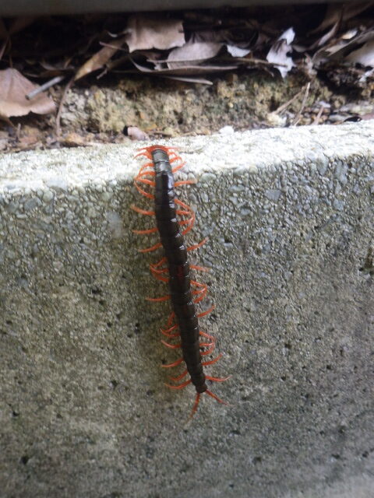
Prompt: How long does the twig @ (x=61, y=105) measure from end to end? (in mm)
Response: Looks like 33mm.

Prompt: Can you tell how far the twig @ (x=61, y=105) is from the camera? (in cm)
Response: It's 30.5cm away.

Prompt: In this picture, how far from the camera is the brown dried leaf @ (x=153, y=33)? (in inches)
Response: Roughly 11.8in.

